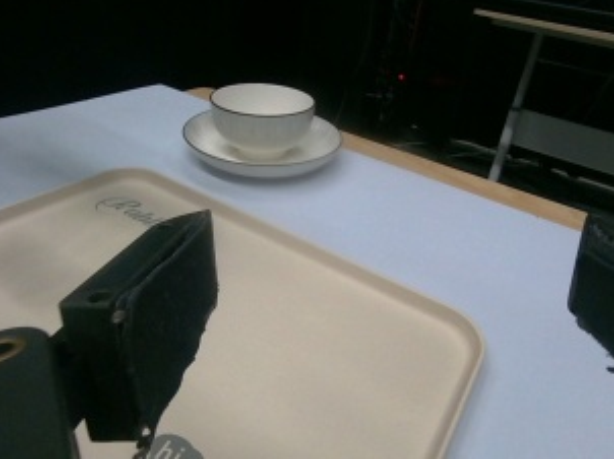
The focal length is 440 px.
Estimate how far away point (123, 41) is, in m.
1.13
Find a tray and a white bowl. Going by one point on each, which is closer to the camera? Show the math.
Tray: pixel (330, 374), depth ≈ 27.2 cm
White bowl: pixel (255, 124), depth ≈ 44.5 cm
Comparison: 27.2 < 44.5
Closer to the camera: tray
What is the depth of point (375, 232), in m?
0.42
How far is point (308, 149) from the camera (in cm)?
51.6
